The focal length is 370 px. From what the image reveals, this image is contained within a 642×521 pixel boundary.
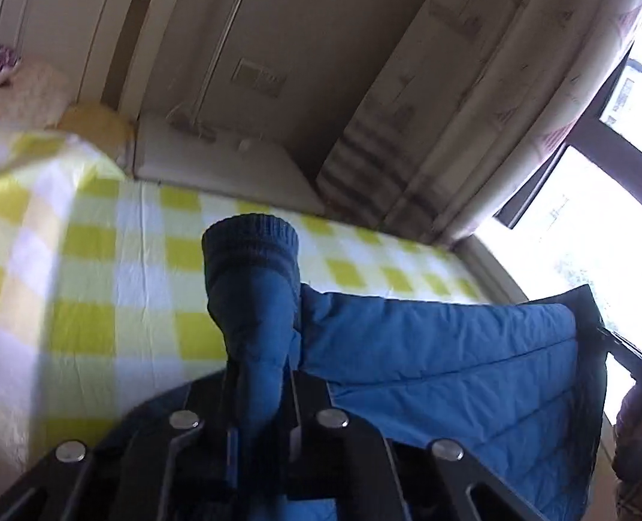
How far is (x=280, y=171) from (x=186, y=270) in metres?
0.809

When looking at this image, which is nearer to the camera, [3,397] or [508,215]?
[3,397]

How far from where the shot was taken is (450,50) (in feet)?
2.825

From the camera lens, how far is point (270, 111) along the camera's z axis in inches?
48.96

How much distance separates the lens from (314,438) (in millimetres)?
81

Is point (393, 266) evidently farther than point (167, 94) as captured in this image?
No

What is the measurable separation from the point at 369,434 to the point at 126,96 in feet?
3.978

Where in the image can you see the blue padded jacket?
[457,360]

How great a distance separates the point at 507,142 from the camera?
0.682 meters

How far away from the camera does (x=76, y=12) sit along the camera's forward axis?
0.700 meters

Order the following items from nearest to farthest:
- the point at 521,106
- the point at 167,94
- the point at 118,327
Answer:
the point at 118,327 < the point at 521,106 < the point at 167,94

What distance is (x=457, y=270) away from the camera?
0.784 m

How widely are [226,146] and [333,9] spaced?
0.616 m

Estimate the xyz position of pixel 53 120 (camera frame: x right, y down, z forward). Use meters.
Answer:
(-0.662, -0.362, 0.702)

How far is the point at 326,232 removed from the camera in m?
0.587

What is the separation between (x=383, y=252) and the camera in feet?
2.096

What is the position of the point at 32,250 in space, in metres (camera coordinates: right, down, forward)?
(-0.257, -0.009, 0.258)

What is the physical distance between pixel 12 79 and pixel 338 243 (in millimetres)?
916
